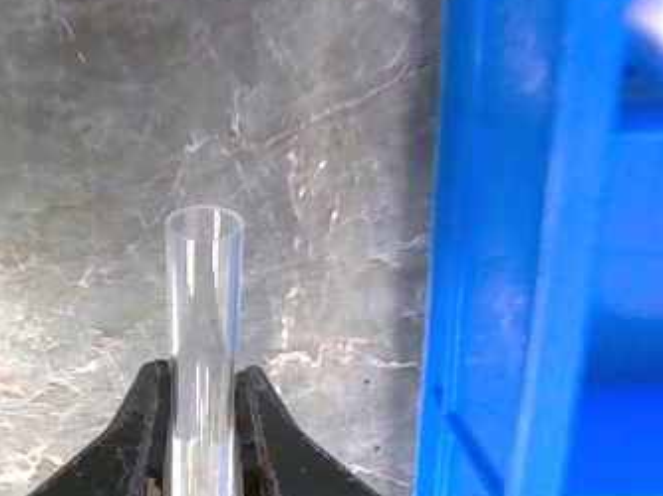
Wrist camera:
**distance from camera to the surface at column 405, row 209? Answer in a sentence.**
The depth is 224 mm.

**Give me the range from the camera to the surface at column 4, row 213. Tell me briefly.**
208 mm or so.

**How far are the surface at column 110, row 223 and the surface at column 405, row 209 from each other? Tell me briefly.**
About 83 mm apart.

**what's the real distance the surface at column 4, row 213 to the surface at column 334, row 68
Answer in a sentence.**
It's about 99 mm.

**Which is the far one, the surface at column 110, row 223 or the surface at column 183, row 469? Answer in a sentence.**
That's the surface at column 110, row 223.

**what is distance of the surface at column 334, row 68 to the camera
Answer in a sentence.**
It's 211 mm away.

